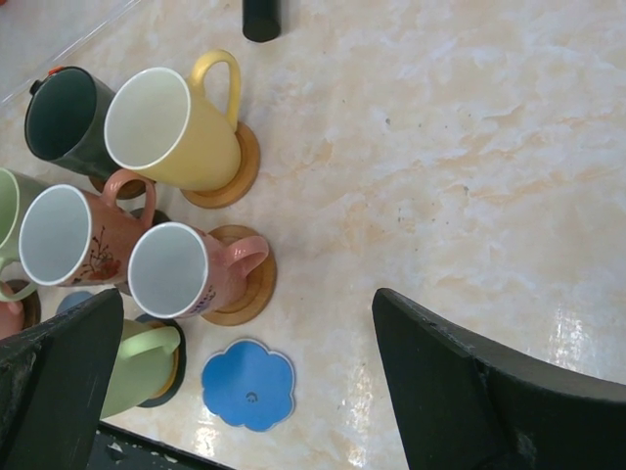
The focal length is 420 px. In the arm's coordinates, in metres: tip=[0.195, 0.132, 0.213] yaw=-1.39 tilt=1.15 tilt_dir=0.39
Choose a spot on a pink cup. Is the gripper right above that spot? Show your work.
Pink cup: at (181, 274)
Going straight down, the gripper lands at: (362, 320)
Gap right in the image ≈ -0.135 m
Gap up in the image ≈ 0.038 m
Image right, in the arm's axes = (cos(yaw), sin(yaw)) = (cos(-1.39), sin(-1.39)) = (0.180, -0.984)
Image up, in the arm's axes = (-sin(yaw), cos(yaw)) = (0.984, 0.180)
Move = gap right * image right + gap up * image up = -0.135 * (0.180, -0.984) + 0.038 * (0.984, 0.180) = (0.013, 0.140) m
Target = tip + move = (0.195, 0.132) + (0.013, 0.140) = (0.208, 0.272) m
Distance to move = sqrt(0.013^2 + 0.140^2) = 0.141 m
Lined up (within 0.02 m)? 0.141 >= 0.02, so no
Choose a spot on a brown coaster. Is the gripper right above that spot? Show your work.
Brown coaster: at (210, 200)
Going straight down, the gripper lands at: (362, 320)
Gap right in the image ≈ -0.134 m
Gap up in the image ≈ 0.114 m
Image right, in the arm's axes = (cos(yaw), sin(yaw)) = (cos(-1.39), sin(-1.39)) = (0.180, -0.984)
Image up, in the arm's axes = (-sin(yaw), cos(yaw)) = (0.984, 0.180)
Move = gap right * image right + gap up * image up = -0.134 * (0.180, -0.984) + 0.114 * (0.984, 0.180) = (0.088, 0.152) m
Target = tip + move = (0.195, 0.132) + (0.088, 0.152) = (0.283, 0.284) m
Distance to move = sqrt(0.088^2 + 0.152^2) = 0.176 m
Lined up (within 0.02 m)? 0.176 >= 0.02, so no
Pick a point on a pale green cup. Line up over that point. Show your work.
Pale green cup: at (3, 191)
Going straight down, the gripper lands at: (362, 320)
Gap right in the image ≈ -0.343 m
Gap up in the image ≈ 0.134 m
Image right, in the arm's axes = (cos(yaw), sin(yaw)) = (cos(-1.39), sin(-1.39)) = (0.180, -0.984)
Image up, in the arm's axes = (-sin(yaw), cos(yaw)) = (0.984, 0.180)
Move = gap right * image right + gap up * image up = -0.343 * (0.180, -0.984) + 0.134 * (0.984, 0.180) = (0.070, 0.362) m
Target = tip + move = (0.195, 0.132) + (0.070, 0.362) = (0.265, 0.494) m
Distance to move = sqrt(0.070^2 + 0.362^2) = 0.369 m
Lined up to begin with (within 0.02 m)? 0.369 >= 0.02, so no
